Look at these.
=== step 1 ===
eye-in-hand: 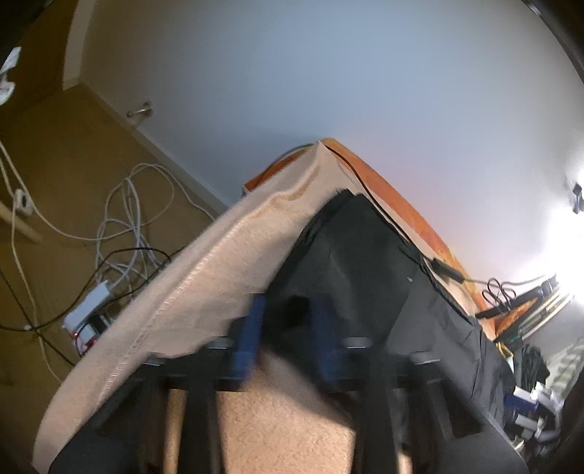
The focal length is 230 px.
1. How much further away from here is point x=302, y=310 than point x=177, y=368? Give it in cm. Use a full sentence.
From the camera, point x=302, y=310 is more distant than point x=177, y=368 by 6.8 cm.
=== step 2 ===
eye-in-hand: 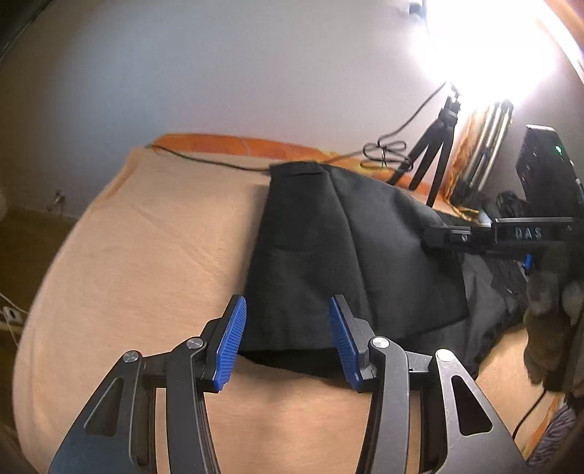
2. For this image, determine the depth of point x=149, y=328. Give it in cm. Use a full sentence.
In camera coordinates, point x=149, y=328 has a depth of 13.7 cm.
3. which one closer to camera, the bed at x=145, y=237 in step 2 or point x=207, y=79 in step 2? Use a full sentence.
Between the bed at x=145, y=237 in step 2 and point x=207, y=79 in step 2, the lens is nearest to the bed at x=145, y=237 in step 2.
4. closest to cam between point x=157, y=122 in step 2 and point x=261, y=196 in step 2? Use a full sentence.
In the comparison between point x=157, y=122 in step 2 and point x=261, y=196 in step 2, the closer to the camera is point x=261, y=196 in step 2.
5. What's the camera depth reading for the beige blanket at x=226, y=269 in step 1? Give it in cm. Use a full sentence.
The distance between the camera and the beige blanket at x=226, y=269 in step 1 comes out to 12.9 cm.
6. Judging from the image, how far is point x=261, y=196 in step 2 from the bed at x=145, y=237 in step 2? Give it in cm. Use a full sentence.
The bed at x=145, y=237 in step 2 lies at a distance from point x=261, y=196 in step 2 of about 14.2 cm.
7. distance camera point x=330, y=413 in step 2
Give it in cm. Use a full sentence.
The distance from the camera to point x=330, y=413 in step 2 is 12.8 cm.
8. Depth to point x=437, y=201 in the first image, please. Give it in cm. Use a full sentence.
Seen from the camera, point x=437, y=201 in the first image lies at a depth of 33.5 cm.
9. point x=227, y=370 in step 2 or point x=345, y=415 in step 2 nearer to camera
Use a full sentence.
Of point x=227, y=370 in step 2 and point x=345, y=415 in step 2, the lower depth value goes to point x=227, y=370 in step 2.
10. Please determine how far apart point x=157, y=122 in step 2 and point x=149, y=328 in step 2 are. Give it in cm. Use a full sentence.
The distance of point x=157, y=122 in step 2 from point x=149, y=328 in step 2 is about 41.1 cm.
